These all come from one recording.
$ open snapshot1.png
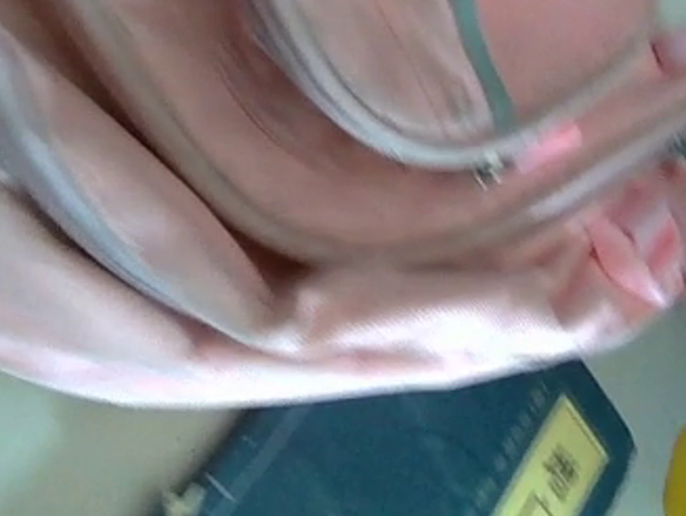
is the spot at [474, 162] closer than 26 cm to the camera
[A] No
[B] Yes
B
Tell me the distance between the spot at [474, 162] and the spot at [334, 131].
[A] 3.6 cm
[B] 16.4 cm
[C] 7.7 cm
A
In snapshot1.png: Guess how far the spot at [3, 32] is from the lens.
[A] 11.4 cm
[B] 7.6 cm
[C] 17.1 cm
A
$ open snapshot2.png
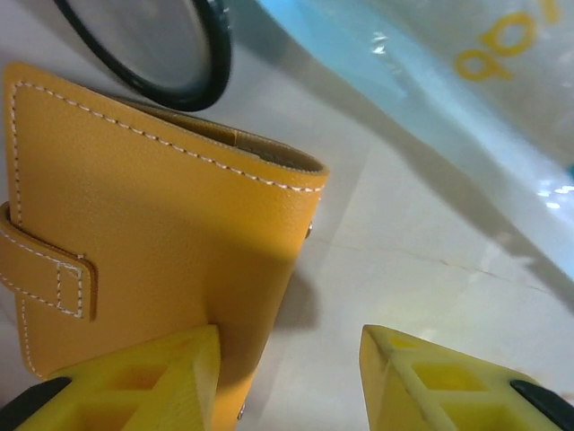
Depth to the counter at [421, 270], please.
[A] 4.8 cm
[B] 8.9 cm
B
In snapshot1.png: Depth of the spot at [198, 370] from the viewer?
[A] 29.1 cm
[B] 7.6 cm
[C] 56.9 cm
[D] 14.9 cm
D
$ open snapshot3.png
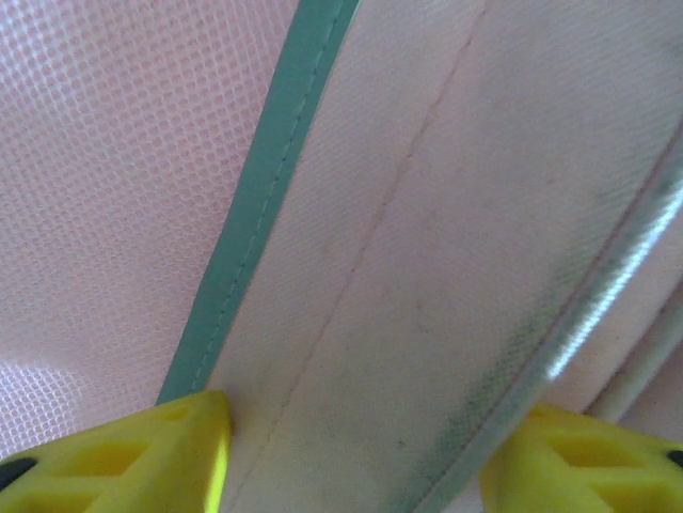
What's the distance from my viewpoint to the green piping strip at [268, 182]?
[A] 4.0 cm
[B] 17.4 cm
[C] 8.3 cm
C
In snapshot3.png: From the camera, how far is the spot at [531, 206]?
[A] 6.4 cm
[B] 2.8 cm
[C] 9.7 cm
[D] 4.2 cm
A
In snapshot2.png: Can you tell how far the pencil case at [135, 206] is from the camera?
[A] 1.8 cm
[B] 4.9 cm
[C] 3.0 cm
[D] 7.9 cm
D
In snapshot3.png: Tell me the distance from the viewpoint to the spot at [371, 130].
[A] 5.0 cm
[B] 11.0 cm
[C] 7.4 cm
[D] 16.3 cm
C
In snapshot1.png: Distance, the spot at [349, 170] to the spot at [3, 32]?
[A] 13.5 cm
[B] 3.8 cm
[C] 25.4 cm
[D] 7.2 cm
D
